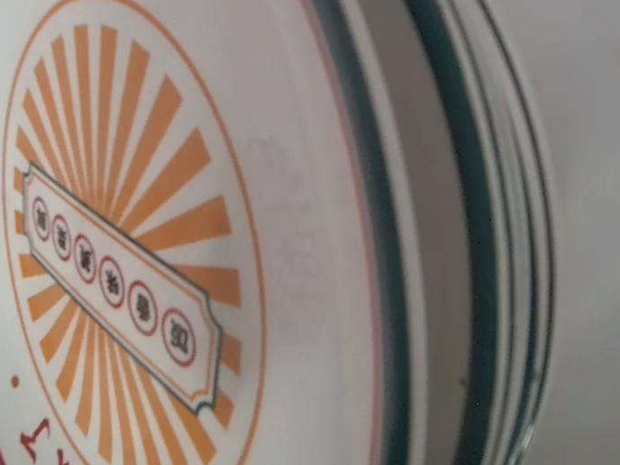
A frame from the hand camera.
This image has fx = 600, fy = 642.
Query: Estimate how far from the lens the glossy round sunburst plate @ (138,236) is. Give it in mm. Leave out the unit.
Result: 122
Query: Estimate how far from the lens pixel (157,348) is. Give it in mm. Leave out the unit.
Result: 125
Query: Estimate how far from the lens pixel (183,240) is. Give it in mm. Leave out the unit.
Result: 112
Query: Estimate how far from the lens pixel (174,322) is. Give it in mm. Leave out the unit.
Result: 119
Query: Estimate how far from the lens pixel (333,405) is. Give it in mm. Leave out the unit.
Result: 88
Query: Estimate how far from the lens pixel (30,108) is. Give it in mm. Leave out the unit.
Result: 142
Query: how far away is pixel (392,315) from the camera in this shot
Give it in mm. Leave out the unit.
Result: 78
Query: Quick check: how far is pixel (333,405) from the glossy round sunburst plate @ (138,236)? Give it in mm. Leave out the unit.
Result: 56
